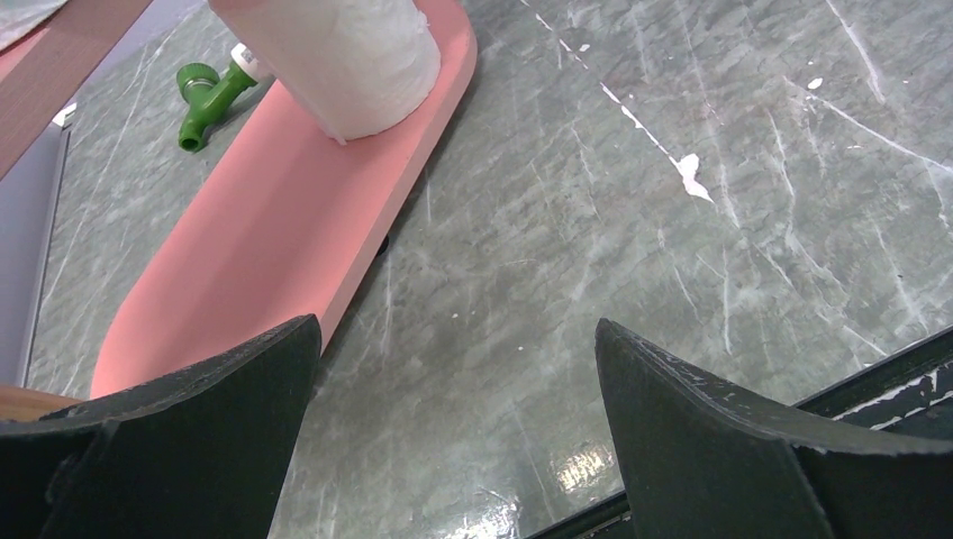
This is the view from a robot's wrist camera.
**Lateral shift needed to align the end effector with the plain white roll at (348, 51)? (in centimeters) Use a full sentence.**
For the fingers to line up with the plain white roll at (348, 51), the hand should shift 7.0 centimeters to the left.

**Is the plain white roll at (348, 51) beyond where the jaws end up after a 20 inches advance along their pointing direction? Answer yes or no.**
No.

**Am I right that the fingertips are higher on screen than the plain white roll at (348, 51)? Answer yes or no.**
No.

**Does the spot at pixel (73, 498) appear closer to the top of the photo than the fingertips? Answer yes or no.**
No.

